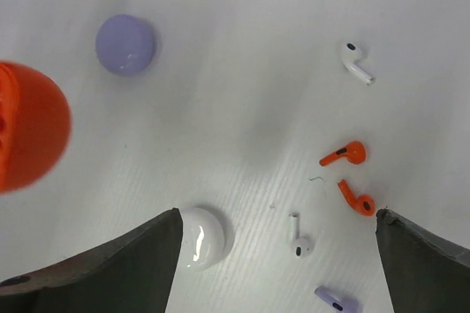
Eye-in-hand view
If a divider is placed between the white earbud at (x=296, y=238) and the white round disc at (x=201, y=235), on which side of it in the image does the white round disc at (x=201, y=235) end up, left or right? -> Left.
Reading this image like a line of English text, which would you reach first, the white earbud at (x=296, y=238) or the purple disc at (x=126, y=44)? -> The purple disc.
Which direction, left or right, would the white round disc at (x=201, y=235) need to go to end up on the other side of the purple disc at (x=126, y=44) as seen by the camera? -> Left.
